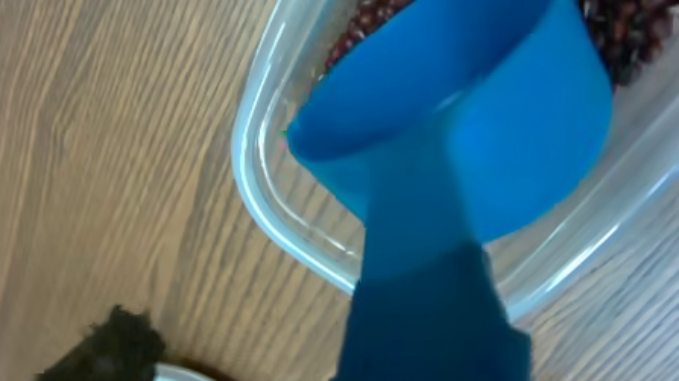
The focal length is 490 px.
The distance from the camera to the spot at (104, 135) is 10.3 in.
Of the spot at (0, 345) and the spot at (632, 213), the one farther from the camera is the spot at (0, 345).
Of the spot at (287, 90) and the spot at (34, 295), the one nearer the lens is the spot at (287, 90).
